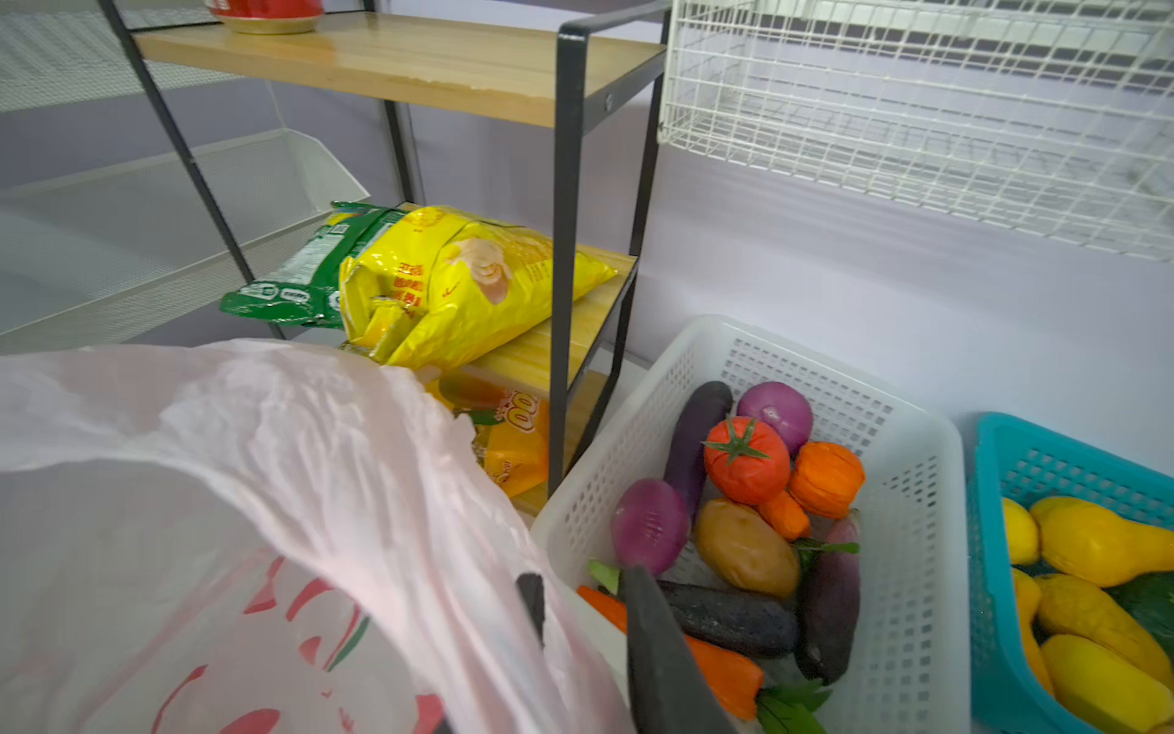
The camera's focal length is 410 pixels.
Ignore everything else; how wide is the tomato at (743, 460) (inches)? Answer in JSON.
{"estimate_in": 2.7}
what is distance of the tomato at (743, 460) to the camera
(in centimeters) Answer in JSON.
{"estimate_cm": 36.4}
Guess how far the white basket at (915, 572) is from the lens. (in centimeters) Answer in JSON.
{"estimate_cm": 31.0}
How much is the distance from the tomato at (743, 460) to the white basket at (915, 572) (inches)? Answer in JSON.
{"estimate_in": 5.4}
